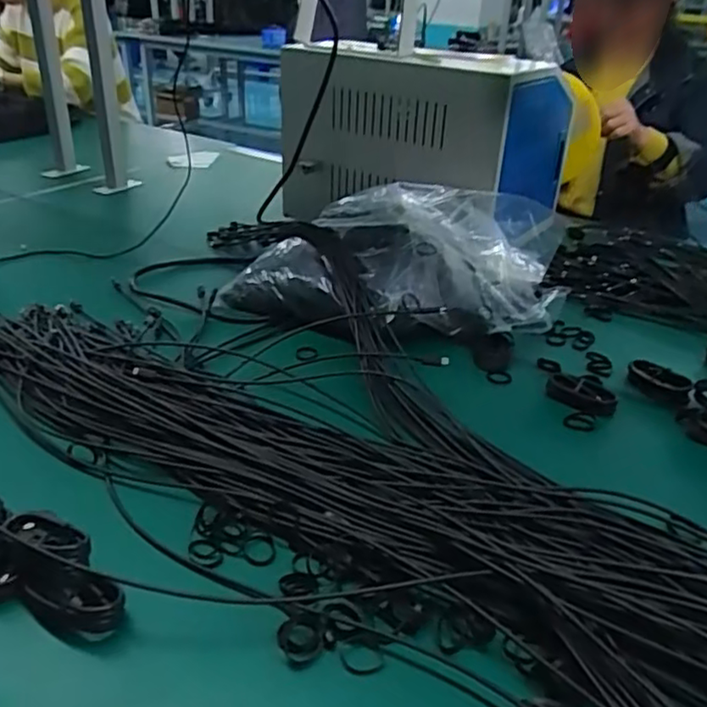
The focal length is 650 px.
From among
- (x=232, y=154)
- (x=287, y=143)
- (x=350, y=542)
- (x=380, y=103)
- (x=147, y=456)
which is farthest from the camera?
(x=232, y=154)

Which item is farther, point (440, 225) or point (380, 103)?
point (380, 103)

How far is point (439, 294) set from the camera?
77.4 cm

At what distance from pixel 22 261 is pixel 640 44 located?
1197mm

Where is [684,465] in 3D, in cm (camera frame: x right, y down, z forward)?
(31.4, 10.7, 61.7)

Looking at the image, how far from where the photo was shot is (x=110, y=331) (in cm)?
76.9

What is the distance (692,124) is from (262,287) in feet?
2.890

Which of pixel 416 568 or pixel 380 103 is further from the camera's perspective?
pixel 380 103

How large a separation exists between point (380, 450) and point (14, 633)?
0.310 m

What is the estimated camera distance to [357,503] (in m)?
0.523

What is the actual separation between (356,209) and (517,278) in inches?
9.63

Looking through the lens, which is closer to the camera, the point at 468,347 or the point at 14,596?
the point at 14,596

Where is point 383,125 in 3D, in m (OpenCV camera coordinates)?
(0.045, -0.345, 0.981)

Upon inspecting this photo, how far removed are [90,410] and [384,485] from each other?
0.289 metres

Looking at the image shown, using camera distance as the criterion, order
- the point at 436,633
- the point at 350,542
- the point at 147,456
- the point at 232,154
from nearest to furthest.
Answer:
the point at 436,633 → the point at 350,542 → the point at 147,456 → the point at 232,154

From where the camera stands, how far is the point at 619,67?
4.320 feet

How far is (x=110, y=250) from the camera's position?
0.980 m

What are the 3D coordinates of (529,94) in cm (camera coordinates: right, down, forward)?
(24.8, -36.5, 91.6)

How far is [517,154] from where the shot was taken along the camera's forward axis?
94.4cm

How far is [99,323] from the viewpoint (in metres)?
0.781

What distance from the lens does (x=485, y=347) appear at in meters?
0.780

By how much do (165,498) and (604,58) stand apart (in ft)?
4.389

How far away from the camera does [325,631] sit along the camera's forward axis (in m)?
0.435
